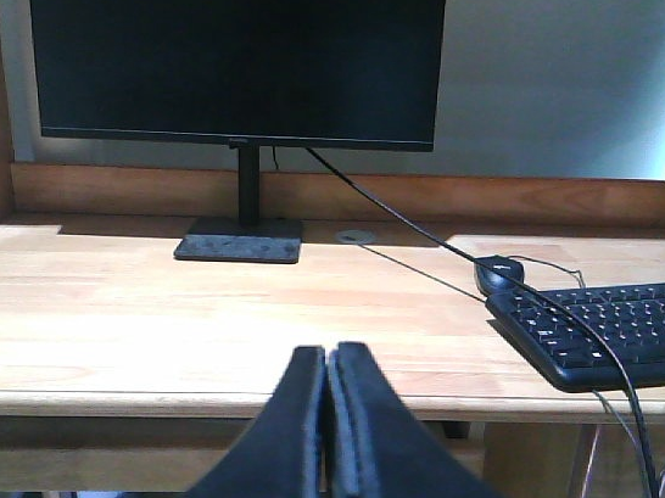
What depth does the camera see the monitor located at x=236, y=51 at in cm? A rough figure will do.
78 centimetres

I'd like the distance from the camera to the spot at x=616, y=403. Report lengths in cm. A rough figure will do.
55 centimetres

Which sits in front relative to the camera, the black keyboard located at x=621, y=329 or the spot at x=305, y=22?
The black keyboard located at x=621, y=329

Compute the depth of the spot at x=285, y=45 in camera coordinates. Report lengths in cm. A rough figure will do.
78 centimetres

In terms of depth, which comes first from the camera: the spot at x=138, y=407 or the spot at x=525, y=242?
The spot at x=138, y=407

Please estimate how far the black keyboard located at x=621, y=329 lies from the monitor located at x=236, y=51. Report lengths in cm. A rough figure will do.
56 centimetres

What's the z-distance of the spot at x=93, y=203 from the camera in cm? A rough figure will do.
100 centimetres

